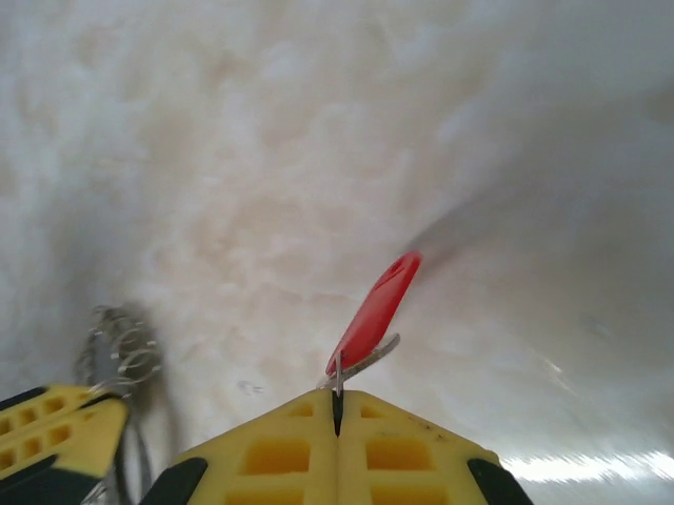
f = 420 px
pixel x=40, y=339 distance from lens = 0.386 m
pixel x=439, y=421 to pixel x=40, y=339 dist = 0.399 m
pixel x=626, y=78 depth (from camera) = 0.101 m
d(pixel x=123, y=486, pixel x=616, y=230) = 0.342 m
